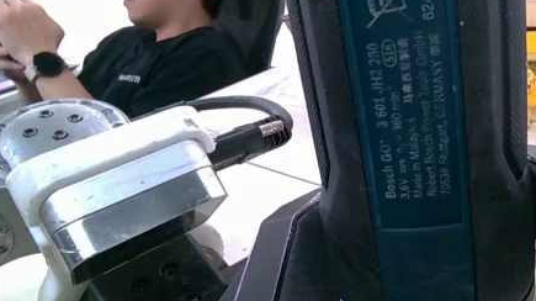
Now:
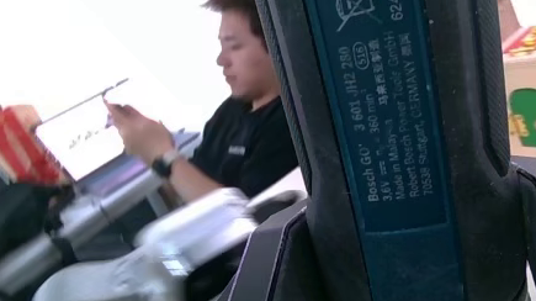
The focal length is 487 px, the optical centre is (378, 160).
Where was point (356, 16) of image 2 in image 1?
moved
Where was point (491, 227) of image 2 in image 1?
on the gripper
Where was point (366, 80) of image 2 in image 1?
moved
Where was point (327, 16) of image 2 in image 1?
moved
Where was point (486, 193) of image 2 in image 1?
on the gripper
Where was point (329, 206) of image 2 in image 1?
on the gripper
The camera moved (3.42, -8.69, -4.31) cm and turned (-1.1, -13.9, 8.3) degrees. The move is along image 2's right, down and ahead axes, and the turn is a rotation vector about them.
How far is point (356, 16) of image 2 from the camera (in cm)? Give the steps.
Match in image 1: it moved, so can't triangulate
Depth ≈ 6.3 cm
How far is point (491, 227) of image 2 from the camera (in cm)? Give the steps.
Match in image 1: it moves with the camera, so can't triangulate
Depth ≈ 7.4 cm
